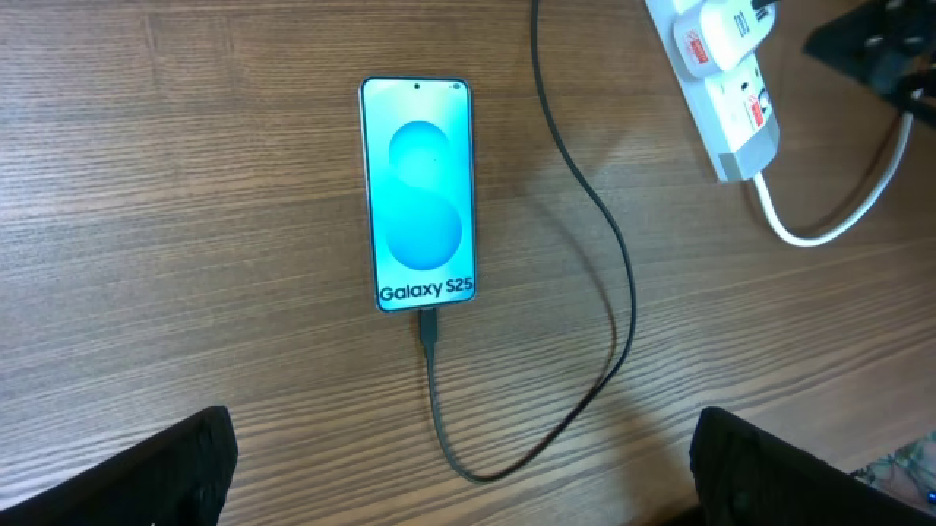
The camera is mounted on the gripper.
[INFO] TCP centering move for the phone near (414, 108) (centimetres; use signs: + is right and down): -3.3, -3.0
[INFO] fingertip plane to the phone (centimetres): 23.4
